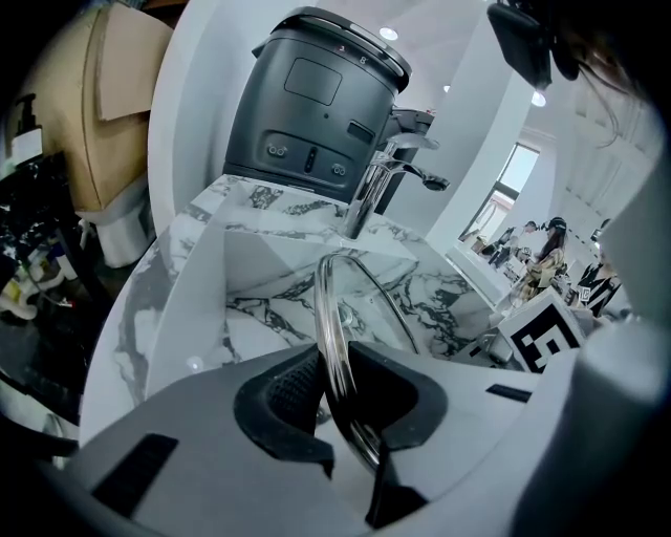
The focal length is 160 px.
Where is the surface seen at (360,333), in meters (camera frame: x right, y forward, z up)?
(0.051, 0.288, -0.127)

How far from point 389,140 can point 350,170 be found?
41.1 cm

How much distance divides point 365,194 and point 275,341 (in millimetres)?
266

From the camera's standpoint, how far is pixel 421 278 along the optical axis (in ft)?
1.16

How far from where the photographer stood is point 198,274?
0.10m

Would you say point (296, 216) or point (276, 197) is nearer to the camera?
point (276, 197)

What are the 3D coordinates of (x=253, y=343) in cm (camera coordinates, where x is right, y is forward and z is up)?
(-11.6, 20.2, -11.1)

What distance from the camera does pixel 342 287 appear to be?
322 millimetres

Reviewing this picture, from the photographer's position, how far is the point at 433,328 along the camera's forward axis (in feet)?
1.02

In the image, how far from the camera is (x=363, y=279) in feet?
1.07

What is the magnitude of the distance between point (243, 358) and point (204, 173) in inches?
30.94

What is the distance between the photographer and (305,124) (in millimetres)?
398

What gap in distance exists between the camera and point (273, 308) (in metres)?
0.26

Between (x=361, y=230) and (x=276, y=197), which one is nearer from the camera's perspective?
(x=276, y=197)

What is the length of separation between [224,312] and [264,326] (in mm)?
67

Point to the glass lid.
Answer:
[332, 314]

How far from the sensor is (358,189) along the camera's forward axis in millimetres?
240

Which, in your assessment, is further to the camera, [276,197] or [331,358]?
[276,197]
